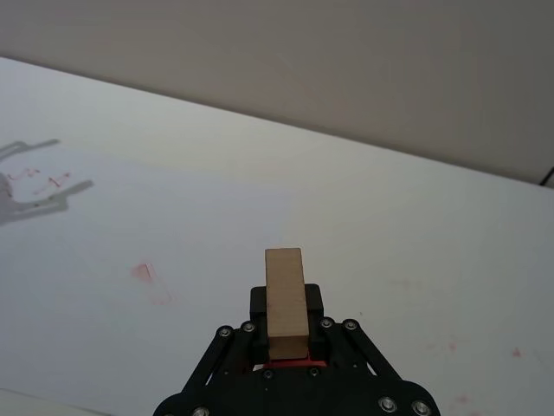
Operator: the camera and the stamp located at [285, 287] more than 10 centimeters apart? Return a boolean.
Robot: True
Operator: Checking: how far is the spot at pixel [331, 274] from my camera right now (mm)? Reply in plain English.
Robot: The camera is separated from the spot at pixel [331, 274] by 257 millimeters.
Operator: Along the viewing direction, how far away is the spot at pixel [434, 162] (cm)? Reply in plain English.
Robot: The distance between the lens and the spot at pixel [434, 162] is 37.8 centimeters.
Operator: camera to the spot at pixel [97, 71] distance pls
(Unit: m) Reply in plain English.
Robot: Looking through the camera, the spot at pixel [97, 71] is about 0.425 meters away.
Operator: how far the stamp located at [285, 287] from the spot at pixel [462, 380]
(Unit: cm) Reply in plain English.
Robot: The distance separating the stamp located at [285, 287] and the spot at pixel [462, 380] is roughly 14.4 centimeters.
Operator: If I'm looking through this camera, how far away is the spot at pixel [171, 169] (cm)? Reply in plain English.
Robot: The spot at pixel [171, 169] is at a depth of 31.8 centimeters.
